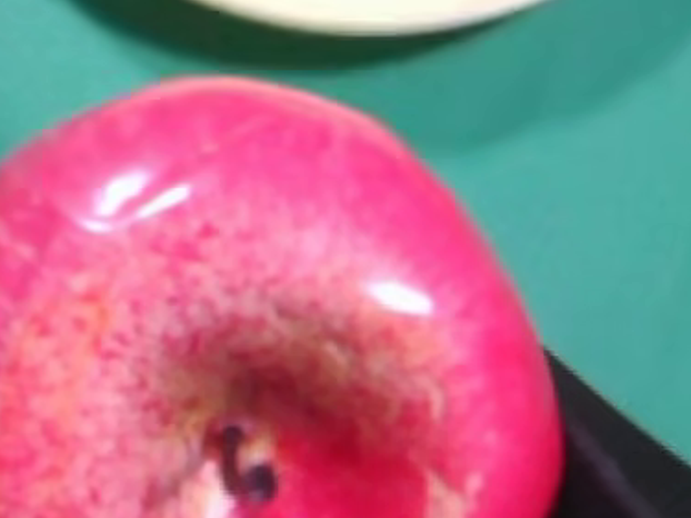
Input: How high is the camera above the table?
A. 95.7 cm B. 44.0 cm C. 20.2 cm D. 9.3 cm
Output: C. 20.2 cm
